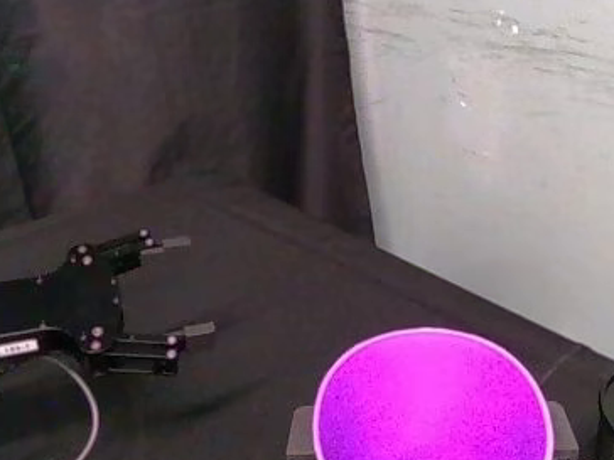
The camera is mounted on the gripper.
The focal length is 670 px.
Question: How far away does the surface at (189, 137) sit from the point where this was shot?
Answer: It's roughly 912 millimetres from the lens.

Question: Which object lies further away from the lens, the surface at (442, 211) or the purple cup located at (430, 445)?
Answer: My answer is the surface at (442, 211).

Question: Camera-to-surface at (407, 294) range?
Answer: Its depth is about 610 millimetres.

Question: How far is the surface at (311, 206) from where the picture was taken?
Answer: Somewhere near 1074 millimetres.

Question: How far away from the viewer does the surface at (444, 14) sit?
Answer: The surface at (444, 14) sits about 880 millimetres away.

